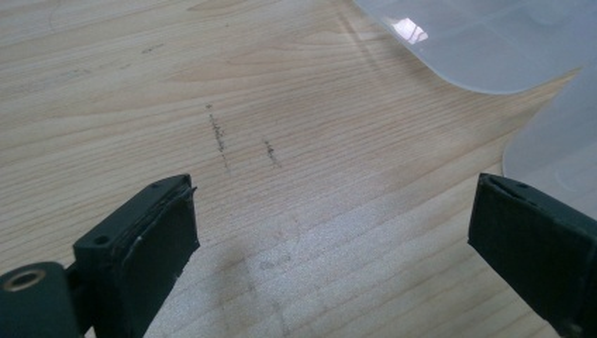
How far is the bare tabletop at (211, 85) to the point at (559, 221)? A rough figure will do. 0.15 metres
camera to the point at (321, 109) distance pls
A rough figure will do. 0.16 metres
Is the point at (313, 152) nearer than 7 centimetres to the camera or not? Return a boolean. false
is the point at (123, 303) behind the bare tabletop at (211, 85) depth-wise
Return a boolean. false
